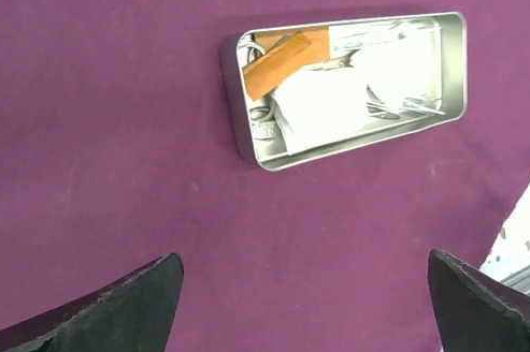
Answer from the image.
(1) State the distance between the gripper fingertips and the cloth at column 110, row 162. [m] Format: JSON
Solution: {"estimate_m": 0.159}
